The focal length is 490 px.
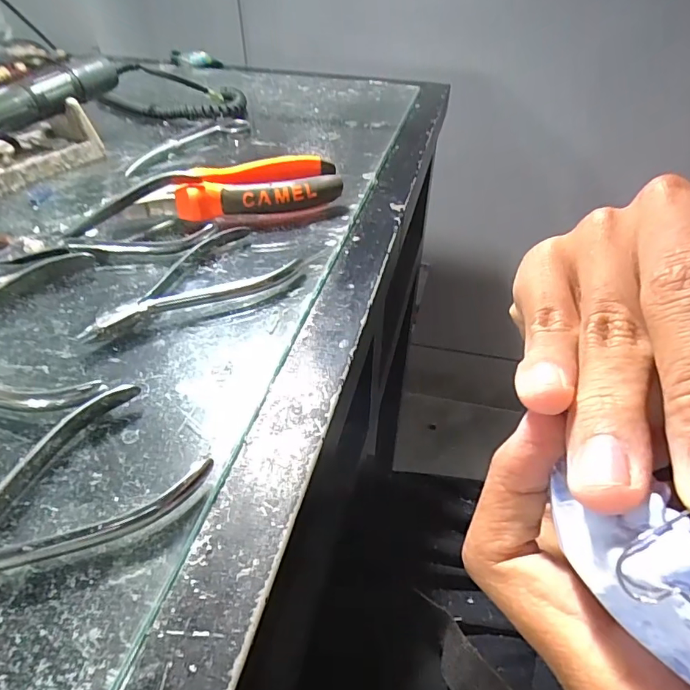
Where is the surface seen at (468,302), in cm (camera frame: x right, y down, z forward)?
(25.8, -9.0, 102.2)

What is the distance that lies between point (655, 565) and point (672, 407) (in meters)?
0.029

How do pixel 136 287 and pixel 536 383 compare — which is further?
pixel 136 287

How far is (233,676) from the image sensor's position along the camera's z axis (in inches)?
5.73

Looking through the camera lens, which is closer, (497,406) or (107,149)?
(107,149)

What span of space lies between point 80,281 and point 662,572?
0.979 feet

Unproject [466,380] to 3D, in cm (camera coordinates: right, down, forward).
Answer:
(28.9, 8.5, 116.1)

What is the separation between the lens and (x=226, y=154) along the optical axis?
41.1cm

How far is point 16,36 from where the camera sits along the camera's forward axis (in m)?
0.663

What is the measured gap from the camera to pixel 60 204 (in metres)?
0.349

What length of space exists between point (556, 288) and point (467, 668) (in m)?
0.198

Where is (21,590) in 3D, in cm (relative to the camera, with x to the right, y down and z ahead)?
(-10.7, 8.1, 16.1)

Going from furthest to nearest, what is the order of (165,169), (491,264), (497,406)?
(497,406) > (491,264) > (165,169)

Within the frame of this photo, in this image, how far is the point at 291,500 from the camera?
0.614ft

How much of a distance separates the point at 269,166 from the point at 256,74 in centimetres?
31.6

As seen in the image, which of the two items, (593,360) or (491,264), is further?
(491,264)

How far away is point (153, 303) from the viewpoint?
9.86 inches

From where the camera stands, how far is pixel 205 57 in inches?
23.75

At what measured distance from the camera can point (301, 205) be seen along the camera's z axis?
325mm

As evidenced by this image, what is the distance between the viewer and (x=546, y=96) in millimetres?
785

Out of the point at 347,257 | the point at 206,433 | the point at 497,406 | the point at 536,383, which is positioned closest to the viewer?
the point at 536,383

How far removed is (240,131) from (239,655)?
0.422m
